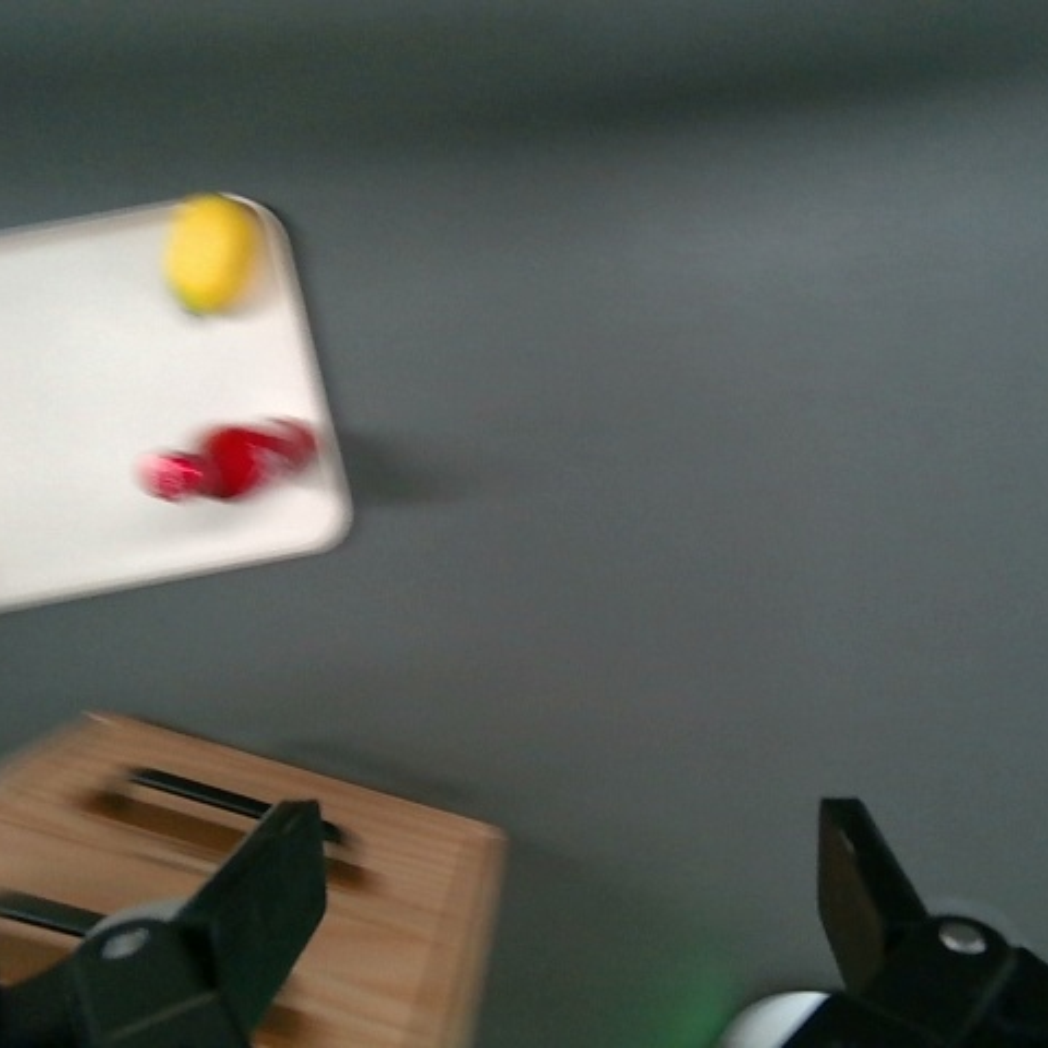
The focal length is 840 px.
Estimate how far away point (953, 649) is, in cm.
66.2
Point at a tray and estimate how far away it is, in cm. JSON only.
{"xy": [60, 365], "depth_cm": 61.3}
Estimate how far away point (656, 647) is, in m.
0.658
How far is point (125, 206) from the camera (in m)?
0.599
